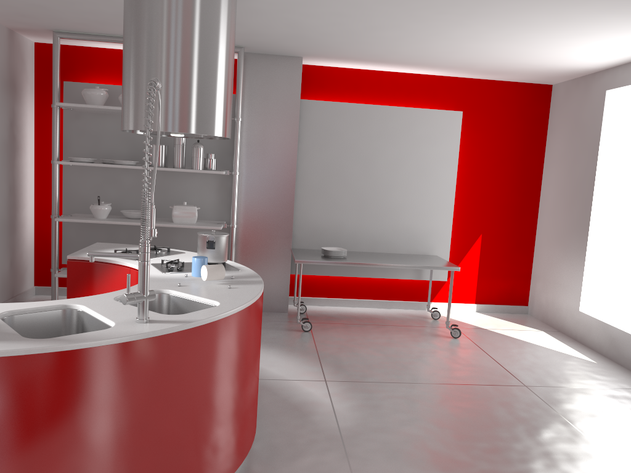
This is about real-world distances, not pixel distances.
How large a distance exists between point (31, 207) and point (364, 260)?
3.46 m

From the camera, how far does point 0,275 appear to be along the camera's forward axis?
5048mm

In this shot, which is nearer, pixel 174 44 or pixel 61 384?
pixel 61 384

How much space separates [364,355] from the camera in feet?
14.9

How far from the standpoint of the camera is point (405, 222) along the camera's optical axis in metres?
5.78

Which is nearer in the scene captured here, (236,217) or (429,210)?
(236,217)

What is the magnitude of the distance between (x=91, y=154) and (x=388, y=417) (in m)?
3.86

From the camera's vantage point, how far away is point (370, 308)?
614 centimetres

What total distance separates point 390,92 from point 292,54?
121 centimetres

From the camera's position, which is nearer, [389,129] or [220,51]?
[220,51]

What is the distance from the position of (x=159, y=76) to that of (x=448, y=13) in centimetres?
200

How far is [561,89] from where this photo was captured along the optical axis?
5.86 meters

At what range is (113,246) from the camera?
149 inches

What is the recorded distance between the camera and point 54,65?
4949mm

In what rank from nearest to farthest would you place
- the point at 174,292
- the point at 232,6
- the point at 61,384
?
the point at 61,384
the point at 174,292
the point at 232,6

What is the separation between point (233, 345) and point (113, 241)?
3617 millimetres

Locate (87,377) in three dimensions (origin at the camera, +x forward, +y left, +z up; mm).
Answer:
(1816, 759, -468)

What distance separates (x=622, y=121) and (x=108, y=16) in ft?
15.2

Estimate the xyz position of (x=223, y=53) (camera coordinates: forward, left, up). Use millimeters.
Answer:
(3125, 527, 1048)

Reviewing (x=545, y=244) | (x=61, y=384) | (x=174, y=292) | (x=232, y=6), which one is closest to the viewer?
(x=61, y=384)

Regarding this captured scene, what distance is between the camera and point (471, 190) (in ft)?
20.0

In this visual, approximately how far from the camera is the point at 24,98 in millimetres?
5344

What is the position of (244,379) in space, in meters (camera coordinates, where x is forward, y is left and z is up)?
(2.52, 0.33, -0.66)
